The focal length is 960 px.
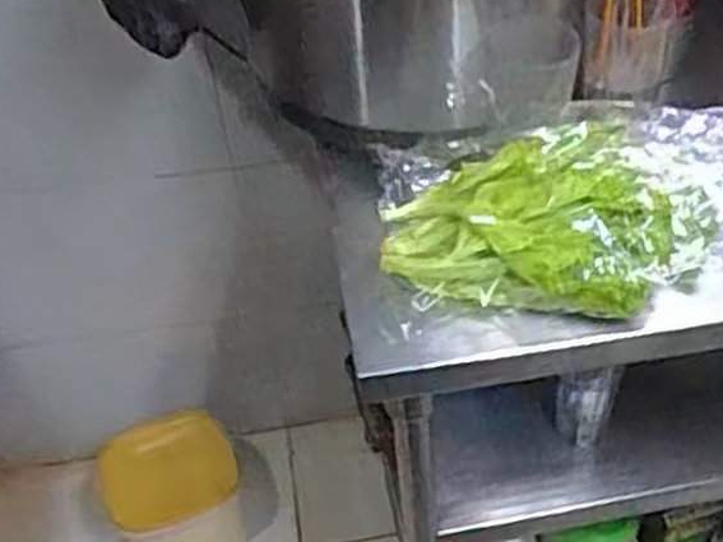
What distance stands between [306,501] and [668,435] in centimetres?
87.6

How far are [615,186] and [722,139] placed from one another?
0.159 metres

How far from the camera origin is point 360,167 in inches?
39.33

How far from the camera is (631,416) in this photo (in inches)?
49.64

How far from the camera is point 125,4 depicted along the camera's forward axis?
42.93 inches

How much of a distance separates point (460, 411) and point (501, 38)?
472 millimetres

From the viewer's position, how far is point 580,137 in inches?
36.13

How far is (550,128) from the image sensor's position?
0.923 meters

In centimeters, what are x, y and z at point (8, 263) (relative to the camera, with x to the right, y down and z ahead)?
(-58.6, -0.5, 173.5)

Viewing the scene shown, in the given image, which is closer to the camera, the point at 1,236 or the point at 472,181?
the point at 472,181

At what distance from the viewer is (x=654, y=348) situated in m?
0.874

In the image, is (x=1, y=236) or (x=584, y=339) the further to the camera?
(x=1, y=236)

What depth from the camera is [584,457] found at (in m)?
1.176

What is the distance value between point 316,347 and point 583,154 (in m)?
1.039

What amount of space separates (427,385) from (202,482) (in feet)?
3.602

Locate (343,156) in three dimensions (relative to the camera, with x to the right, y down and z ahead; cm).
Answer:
(-1.5, -11.7, 103.5)

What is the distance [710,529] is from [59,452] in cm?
131.8

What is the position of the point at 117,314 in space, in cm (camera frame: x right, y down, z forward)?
(-43.4, 8.5, 182.7)

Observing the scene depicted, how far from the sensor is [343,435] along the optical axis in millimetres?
1944

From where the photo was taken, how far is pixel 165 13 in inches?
42.66
